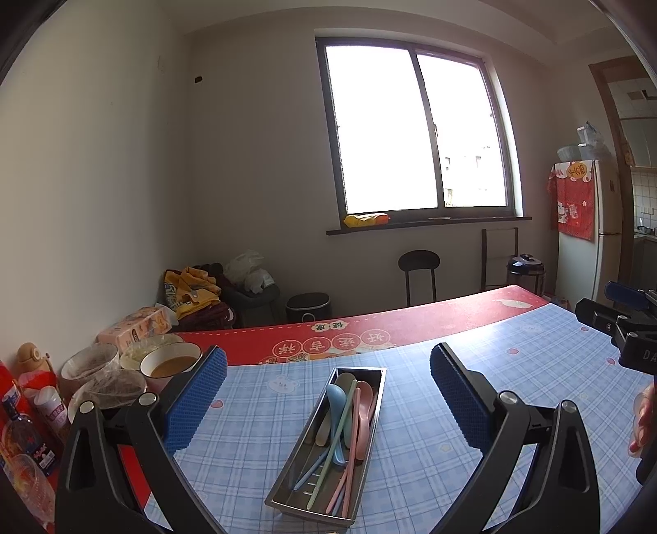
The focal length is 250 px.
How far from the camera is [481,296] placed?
0.731 metres

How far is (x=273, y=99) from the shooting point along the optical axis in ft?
3.989

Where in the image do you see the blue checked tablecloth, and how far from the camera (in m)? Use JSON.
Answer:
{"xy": [419, 452], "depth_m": 0.261}

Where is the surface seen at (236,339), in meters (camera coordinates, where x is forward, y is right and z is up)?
(0.667, -0.254, -0.187)

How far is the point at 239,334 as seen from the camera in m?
0.688

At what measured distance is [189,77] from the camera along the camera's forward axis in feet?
3.637

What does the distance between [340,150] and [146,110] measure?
3.644 feet

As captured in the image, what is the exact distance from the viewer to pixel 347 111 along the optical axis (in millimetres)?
1371

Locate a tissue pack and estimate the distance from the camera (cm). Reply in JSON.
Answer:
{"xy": [136, 329], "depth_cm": 58.4}

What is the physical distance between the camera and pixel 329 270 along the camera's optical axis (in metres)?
1.434

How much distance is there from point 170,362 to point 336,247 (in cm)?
108.4

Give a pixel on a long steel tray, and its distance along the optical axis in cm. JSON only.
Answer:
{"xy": [380, 392], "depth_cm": 35.1}

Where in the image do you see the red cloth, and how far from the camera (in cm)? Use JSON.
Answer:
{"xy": [411, 325], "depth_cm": 63.6}

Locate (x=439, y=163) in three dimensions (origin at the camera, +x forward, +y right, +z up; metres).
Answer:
(1.466, 0.763, 0.735)

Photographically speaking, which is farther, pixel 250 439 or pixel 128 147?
pixel 128 147

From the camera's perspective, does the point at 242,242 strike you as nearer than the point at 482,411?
No

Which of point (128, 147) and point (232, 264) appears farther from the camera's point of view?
point (232, 264)

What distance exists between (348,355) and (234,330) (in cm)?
36.9

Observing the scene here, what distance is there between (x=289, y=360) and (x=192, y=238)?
3.561 feet

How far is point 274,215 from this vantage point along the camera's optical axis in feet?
4.459

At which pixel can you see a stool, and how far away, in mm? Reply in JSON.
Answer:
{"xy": [419, 267], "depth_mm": 1368}

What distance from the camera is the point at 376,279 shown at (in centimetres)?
145.8
